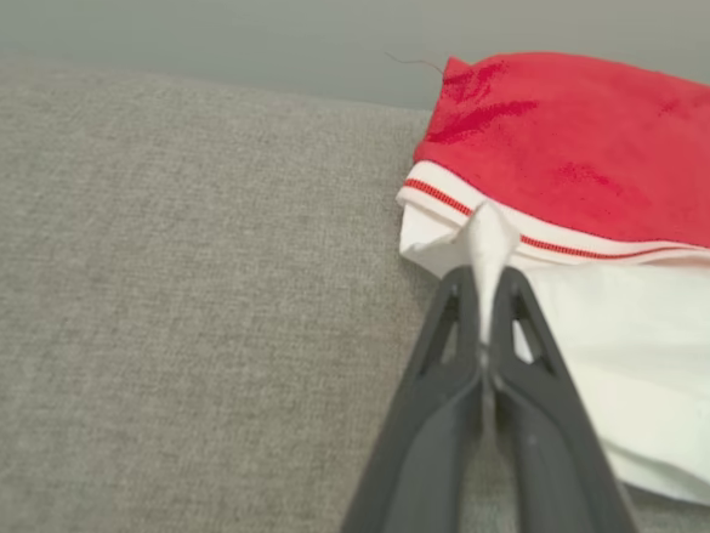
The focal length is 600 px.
What distance separates the surface at 284,418 from the camera? 0.143m
At what distance from the camera does the surface at 299,461 appear? 0.137m
Can you tell how much farther the camera is from the surface at 142,281 than from the surface at 671,482? 0.042m
Is the surface at 149,199 nearer the camera than the surface at 364,321, or is it the reverse? the surface at 364,321
i need the depth for the surface at 125,210 0.186m
Say how far the surface at 142,281 is from the surface at 364,321. 0.057m
